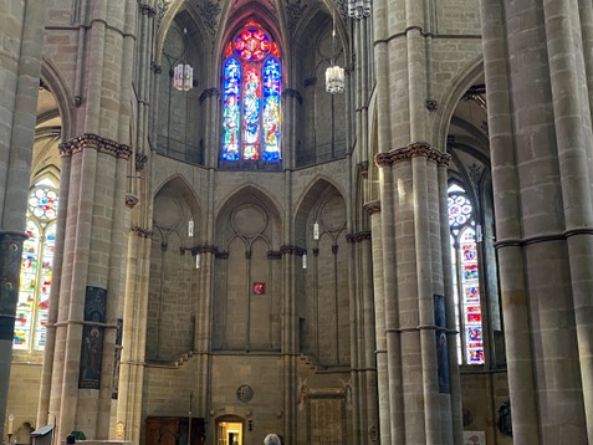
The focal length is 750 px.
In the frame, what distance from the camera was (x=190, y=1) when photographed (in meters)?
38.1

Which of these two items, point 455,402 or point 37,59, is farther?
point 455,402

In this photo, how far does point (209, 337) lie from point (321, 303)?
562 centimetres

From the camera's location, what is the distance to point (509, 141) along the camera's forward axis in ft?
43.2

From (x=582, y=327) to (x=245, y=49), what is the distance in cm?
3055

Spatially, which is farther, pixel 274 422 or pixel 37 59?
pixel 274 422

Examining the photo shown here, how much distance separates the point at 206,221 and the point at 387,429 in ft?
51.9

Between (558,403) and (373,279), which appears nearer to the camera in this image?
(558,403)

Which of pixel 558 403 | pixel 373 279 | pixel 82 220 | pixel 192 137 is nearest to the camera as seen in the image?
pixel 558 403

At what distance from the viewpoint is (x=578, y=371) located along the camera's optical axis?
11.8 metres

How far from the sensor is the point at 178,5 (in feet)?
119

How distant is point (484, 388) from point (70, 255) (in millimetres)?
19779

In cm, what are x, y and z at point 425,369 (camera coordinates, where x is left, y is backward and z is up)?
(-361, -2141, -414)

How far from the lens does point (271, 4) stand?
128ft

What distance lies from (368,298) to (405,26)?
1291 cm

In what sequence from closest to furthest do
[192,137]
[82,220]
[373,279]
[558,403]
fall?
1. [558,403]
2. [82,220]
3. [373,279]
4. [192,137]

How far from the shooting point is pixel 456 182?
3618cm

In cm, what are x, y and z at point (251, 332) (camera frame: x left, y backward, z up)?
(219, -3633, -533)

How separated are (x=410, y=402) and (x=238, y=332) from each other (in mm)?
15929

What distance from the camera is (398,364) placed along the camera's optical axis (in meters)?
22.6

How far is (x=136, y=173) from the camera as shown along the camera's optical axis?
29868 mm

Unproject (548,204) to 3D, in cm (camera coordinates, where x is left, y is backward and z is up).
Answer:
(-406, -1250, 29)

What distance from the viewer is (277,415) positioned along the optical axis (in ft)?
113
